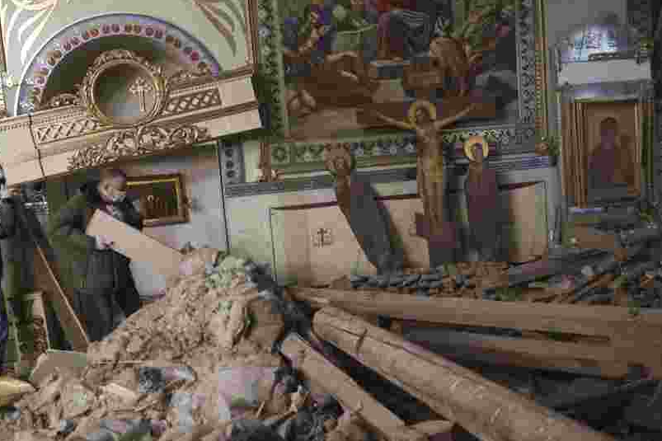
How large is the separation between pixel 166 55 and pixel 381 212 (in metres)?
3.11

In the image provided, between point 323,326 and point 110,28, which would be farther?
point 110,28

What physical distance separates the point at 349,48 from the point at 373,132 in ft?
3.38

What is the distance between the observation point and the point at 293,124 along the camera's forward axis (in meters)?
7.29

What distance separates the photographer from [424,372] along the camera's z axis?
334 cm

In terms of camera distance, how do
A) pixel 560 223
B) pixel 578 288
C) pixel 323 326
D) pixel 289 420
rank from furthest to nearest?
1. pixel 560 223
2. pixel 578 288
3. pixel 323 326
4. pixel 289 420

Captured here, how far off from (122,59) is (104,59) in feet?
0.59

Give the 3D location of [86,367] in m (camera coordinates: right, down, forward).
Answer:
(-1.74, 1.04, 4.44)

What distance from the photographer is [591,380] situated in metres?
4.08

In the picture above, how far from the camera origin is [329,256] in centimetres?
743

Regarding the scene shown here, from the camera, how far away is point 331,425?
11.7 ft

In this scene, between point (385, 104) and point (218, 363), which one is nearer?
point (218, 363)

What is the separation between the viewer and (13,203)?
6313 mm

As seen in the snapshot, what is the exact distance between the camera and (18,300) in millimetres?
6522

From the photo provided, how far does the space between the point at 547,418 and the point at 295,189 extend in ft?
16.5

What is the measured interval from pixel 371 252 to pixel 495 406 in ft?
14.8

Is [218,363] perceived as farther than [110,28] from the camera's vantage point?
No

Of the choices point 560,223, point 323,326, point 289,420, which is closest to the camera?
point 289,420

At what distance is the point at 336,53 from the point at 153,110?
7.31ft

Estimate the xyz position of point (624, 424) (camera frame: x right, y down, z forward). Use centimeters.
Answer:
(169, 117, 363)

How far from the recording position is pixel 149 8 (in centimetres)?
678

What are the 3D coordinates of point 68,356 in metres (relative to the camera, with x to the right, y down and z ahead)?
(-2.13, 1.10, 5.04)

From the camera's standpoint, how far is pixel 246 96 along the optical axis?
266 inches
